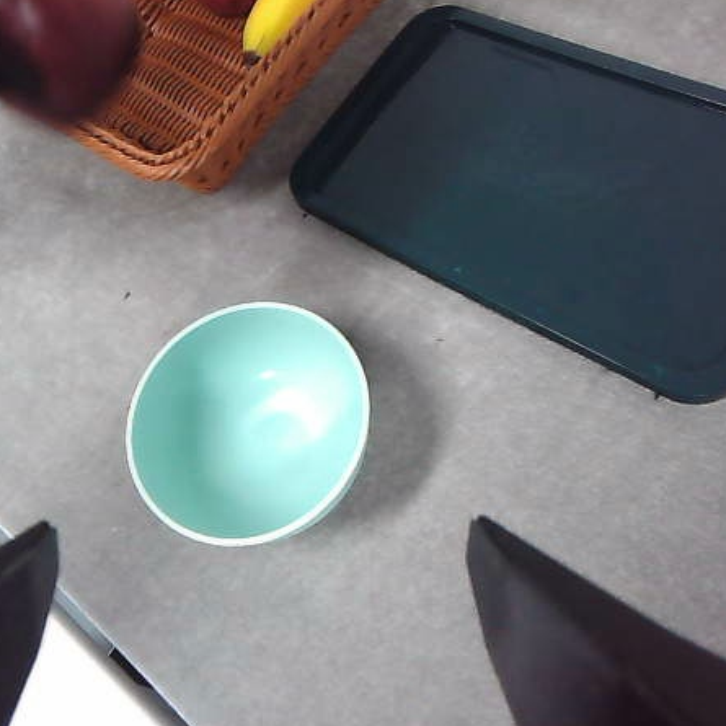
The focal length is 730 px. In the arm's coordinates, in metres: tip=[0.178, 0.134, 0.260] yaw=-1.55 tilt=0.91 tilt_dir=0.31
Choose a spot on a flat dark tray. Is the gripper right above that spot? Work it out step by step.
Flat dark tray: at (552, 188)
Where the gripper would land: (447, 680)
Gap right in the image: about 0.082 m
Gap up in the image: about 0.240 m
Image right, in the arm's axes = (cos(yaw), sin(yaw)) = (cos(-1.55), sin(-1.55)) = (0.021, -1.000)
Image up, in the arm's axes = (-sin(yaw), cos(yaw)) = (1.000, 0.021)
Move = gap right * image right + gap up * image up = 0.082 * (0.021, -1.000) + 0.240 * (1.000, 0.021) = (0.242, -0.077) m
New position = tip + move = (0.178, 0.134) + (0.242, -0.077) = (0.420, 0.057) m
Distance to move = sqrt(0.242^2 + (-0.077)^2) = 0.254 m
Lined up (within 0.02 m)? 0.254 >= 0.02, so no
